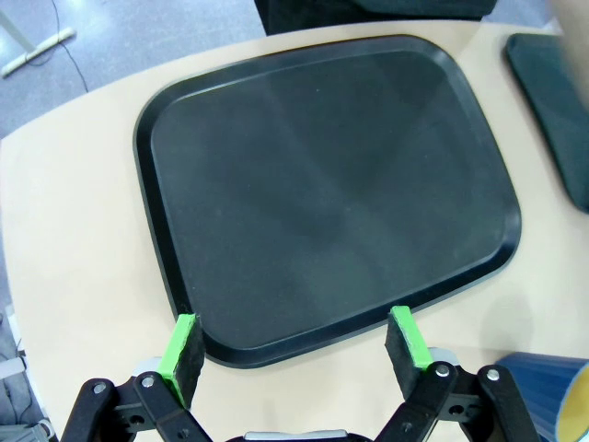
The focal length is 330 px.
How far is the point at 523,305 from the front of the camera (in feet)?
0.95

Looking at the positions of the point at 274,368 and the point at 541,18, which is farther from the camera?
the point at 541,18

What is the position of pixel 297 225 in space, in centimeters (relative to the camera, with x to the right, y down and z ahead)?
(0.4, -0.1, 28.0)

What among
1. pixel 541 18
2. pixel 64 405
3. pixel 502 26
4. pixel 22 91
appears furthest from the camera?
pixel 541 18

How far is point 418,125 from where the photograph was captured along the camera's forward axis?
0.995 feet

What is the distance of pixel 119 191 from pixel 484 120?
371mm

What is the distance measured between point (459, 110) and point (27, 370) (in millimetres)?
1590

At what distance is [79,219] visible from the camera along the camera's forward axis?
0.27 m

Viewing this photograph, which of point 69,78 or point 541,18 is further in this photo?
point 541,18

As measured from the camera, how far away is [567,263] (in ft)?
0.99

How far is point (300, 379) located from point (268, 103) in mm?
248

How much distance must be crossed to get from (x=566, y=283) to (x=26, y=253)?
0.60m

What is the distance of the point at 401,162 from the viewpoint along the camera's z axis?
0.30 m

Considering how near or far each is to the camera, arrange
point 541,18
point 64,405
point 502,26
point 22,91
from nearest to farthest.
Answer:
point 64,405
point 502,26
point 22,91
point 541,18

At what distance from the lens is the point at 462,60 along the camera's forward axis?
32.7 cm

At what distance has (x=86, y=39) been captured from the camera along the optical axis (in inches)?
46.83

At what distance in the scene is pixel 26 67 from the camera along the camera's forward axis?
115.4 cm

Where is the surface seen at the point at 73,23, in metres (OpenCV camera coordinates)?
(-1.121, -1.034, 1.199)

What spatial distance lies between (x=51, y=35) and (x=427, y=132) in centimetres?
186.6

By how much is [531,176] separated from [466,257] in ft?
0.47

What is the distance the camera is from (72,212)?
26.8 cm

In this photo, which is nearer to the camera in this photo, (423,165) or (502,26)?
(423,165)

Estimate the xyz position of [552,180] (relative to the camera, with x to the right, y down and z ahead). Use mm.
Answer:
(316, -56, 316)
